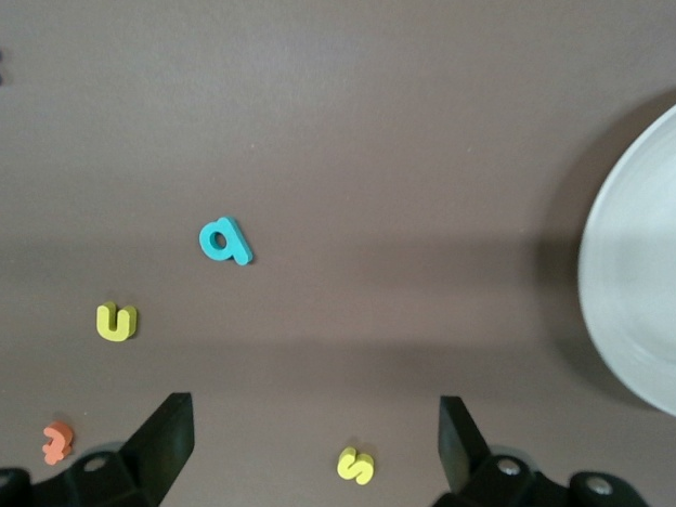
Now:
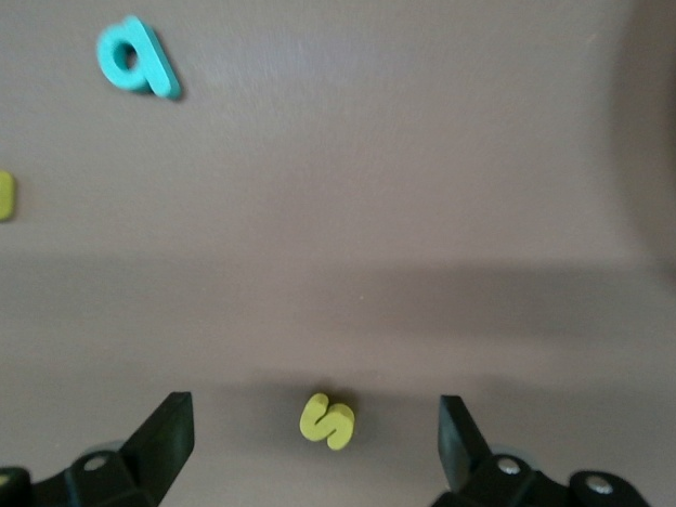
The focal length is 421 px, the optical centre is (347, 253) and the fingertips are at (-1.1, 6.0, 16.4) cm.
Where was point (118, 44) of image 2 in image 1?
[214, 234]
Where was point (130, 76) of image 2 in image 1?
[221, 252]
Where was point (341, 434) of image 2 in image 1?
[366, 474]
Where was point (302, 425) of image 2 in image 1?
[339, 469]
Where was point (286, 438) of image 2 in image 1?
[328, 479]
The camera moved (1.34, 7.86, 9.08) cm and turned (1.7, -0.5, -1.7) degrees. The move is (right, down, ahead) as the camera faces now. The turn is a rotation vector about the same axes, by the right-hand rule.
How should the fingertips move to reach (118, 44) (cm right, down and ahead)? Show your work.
In image 1: (214, 234)
Lens distortion: small
Without the rotation = (214, 234) rotated by (-1.7, 0.5, 1.7) degrees = (219, 243)
Disparity in y = 243 - 44 = 199 px
Pixels from centre = 243 - 253 = -10 px
Depth = (focal length * move down - pixels from centre * move ahead) / disparity = (421 * 7.86 - (-10) * 9.08) / 199 = (3309.06 - (-90.8)) / 199 = 3399.86 / 199 = 17.1 cm
Right of the camera = (x - centre x) * depth / focal length = (118 - 347) * 17.1 / 421 = -9.3 cm
Down from the camera = (y - centre y) * depth / focal length = (44 - 253) * 17.1 / 421 = -8.5 cm
From the fingertips = (right, down, depth) - fingertips = (-9.3, -8.5, 17.1) - (-1.1, 6.0, 16.4) = (-8.2, -14.5, 0.7) cm
Between the fingers? no
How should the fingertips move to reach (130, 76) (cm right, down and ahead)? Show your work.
In image 1: (221, 252)
Lens distortion: small
Without the rotation = (221, 252) rotated by (-1.7, 0.5, 1.7) degrees = (225, 261)
Disparity in y = 261 - 76 = 185 px
Pixels from centre = 261 - 253 = 8 px
Depth = (focal length * move down - pixels from centre * move ahead) / disparity = (421 * 7.86 - 8 * 9.08) / 185 = (3309.06 - 72.64) / 185 = 3236.42 / 185 = 17.5 cm
Right of the camera = (x - centre x) * depth / focal length = (130 - 347) * 17.5 / 421 = -9.0 cm
Down from the camera = (y - centre y) * depth / focal length = (76 - 253) * 17.5 / 421 = -7.4 cm
From the fingertips = (right, down, depth) - fingertips = (-9.0, -7.4, 17.5) - (-1.1, 6.0, 16.4) = (-7.9, -13.4, 1.1) cm
Between the fingers? no
